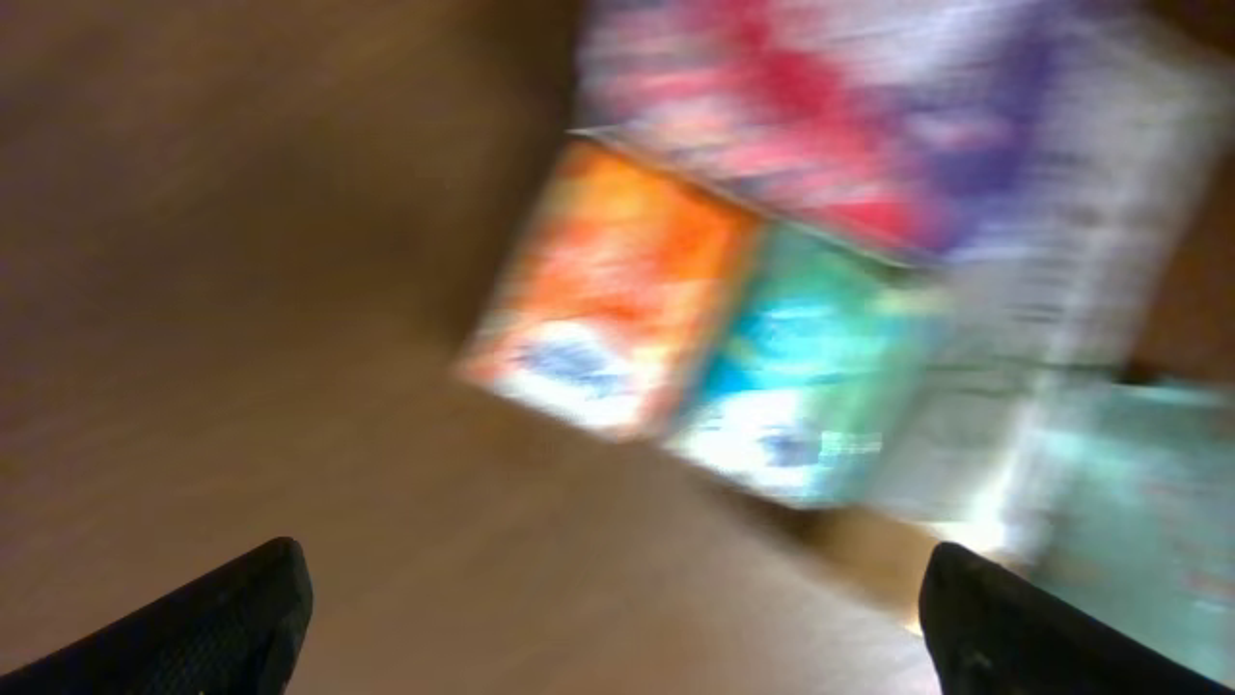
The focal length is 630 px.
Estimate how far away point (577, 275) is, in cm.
17.7
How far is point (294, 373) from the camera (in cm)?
19.3
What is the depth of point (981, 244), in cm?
17.4
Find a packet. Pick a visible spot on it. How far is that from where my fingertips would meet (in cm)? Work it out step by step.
Where the fingertips would meet: at (610, 575), depth: about 9.5 cm
Packet: at (599, 325), depth: about 17.9 cm
Forward = object depth - fingertip depth = 17.9 - 9.5 = 8.4 cm
Right of the fingertips: about -0.3 cm
Down from the fingertips: about -4.0 cm
Total distance = sqrt(forward^2 + right^2 + down^2) = sqrt(8.4^2 + (-0.3)^2 + (-4.0)^2) = 9.3 cm
